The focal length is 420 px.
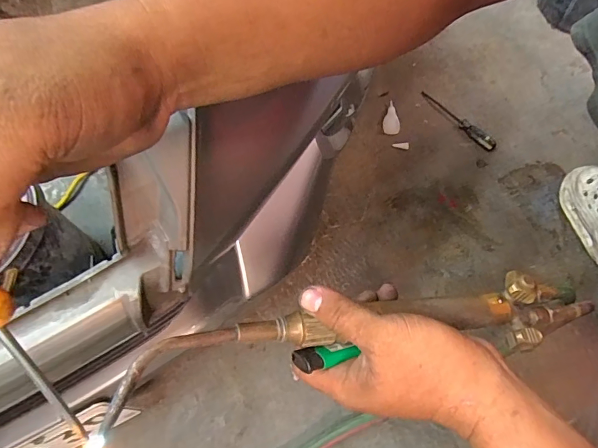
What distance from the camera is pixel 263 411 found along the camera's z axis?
27.50 inches

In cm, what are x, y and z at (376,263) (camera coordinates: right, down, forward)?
(14.7, 7.4, 78.5)

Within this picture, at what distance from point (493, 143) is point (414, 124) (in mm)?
166

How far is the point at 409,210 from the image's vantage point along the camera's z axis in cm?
81.0

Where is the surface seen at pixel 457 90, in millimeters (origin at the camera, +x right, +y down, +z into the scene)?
(350, -293, 902)

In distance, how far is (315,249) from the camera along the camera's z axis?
80.3 centimetres

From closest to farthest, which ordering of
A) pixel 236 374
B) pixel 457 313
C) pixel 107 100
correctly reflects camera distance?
pixel 107 100 < pixel 457 313 < pixel 236 374

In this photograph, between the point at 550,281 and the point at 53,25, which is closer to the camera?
the point at 53,25

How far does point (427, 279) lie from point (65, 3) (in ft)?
3.957

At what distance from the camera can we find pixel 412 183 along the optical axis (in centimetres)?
83.1

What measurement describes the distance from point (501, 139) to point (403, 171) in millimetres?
214

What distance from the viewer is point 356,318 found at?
271mm

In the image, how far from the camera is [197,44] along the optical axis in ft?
0.664

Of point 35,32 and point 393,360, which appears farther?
point 393,360

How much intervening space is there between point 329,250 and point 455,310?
0.473 meters

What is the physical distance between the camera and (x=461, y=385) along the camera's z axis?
24.7 centimetres

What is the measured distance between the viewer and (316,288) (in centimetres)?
29.1

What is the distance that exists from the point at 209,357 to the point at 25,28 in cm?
65.5

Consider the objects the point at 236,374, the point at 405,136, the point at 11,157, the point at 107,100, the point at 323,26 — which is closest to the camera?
the point at 11,157

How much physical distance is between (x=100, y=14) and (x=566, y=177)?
0.828 meters

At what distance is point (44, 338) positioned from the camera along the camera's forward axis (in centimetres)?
35.7

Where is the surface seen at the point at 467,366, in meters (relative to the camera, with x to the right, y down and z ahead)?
(0.102, 0.086, 0.250)

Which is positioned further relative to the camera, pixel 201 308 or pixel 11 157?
pixel 201 308
